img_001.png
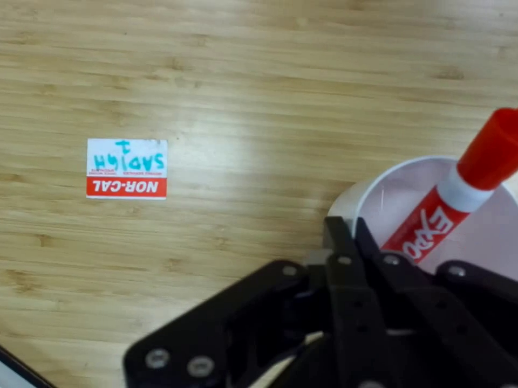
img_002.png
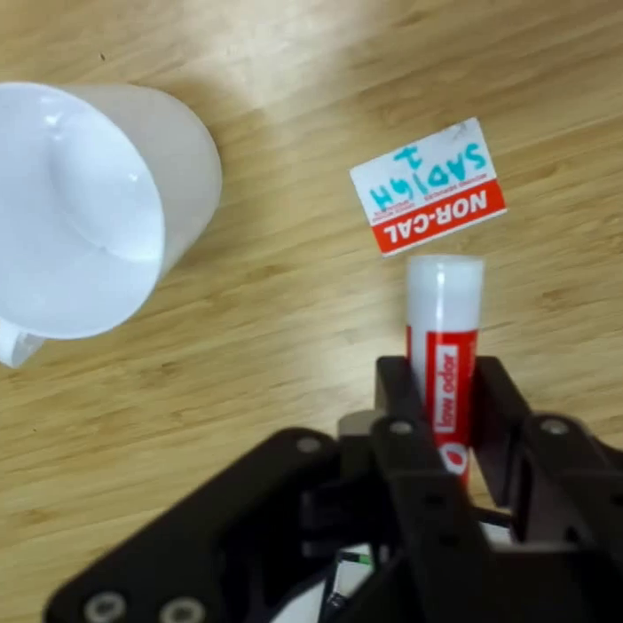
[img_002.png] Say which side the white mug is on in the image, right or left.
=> left
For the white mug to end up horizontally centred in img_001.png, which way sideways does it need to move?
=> left
